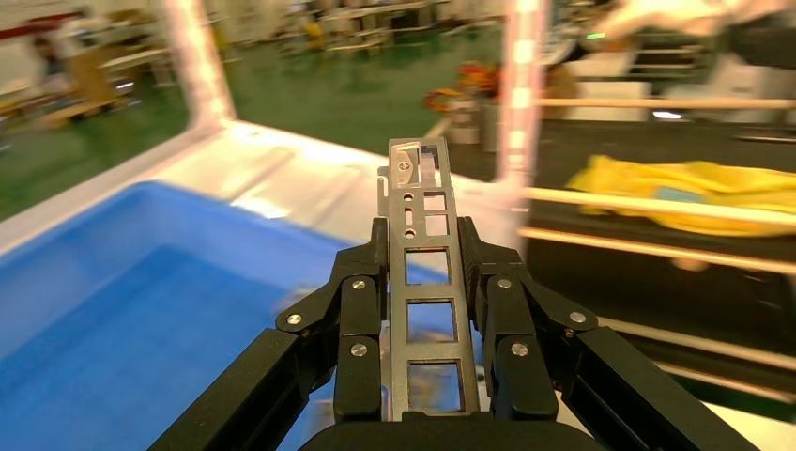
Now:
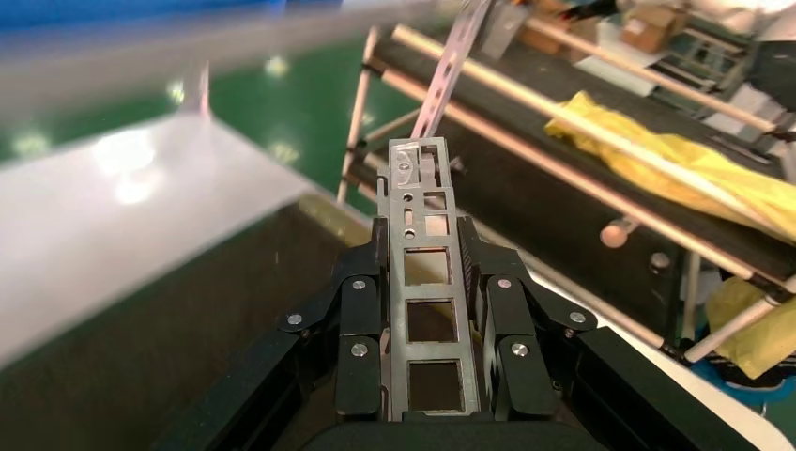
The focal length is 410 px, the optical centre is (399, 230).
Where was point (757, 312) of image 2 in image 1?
out of view
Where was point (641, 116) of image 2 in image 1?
[659, 150]
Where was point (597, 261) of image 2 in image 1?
[686, 293]
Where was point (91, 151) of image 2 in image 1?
hidden
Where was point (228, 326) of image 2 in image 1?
out of view
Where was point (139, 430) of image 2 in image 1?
out of view
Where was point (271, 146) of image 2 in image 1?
hidden
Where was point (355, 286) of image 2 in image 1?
on the gripper
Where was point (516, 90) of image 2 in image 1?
[544, 193]
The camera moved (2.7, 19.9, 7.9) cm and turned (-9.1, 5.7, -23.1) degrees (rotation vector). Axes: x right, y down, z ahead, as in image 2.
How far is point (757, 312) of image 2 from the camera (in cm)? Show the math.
Match in image 1: out of view, so can't triangulate
Depth by eye ≈ 82.3 cm
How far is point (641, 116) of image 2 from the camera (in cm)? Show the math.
Match in image 1: (659, 150)
Lens distortion: small
With the camera's turn undone = (659, 150) rotated by (9.1, -5.7, 23.1) degrees = (633, 187)
Disparity in y = 187 − 116 = 71 px
Pixels from centre = 187 − 230 = -43 px
Depth = (focal length × move down − pixels from centre × move ahead) ÷ disparity = (410 × 19.9 − (-43) × 7.9) ÷ 71 = (8159 − (-339.7)) ÷ 71 = 8498.7 ÷ 71 = 119.7 cm
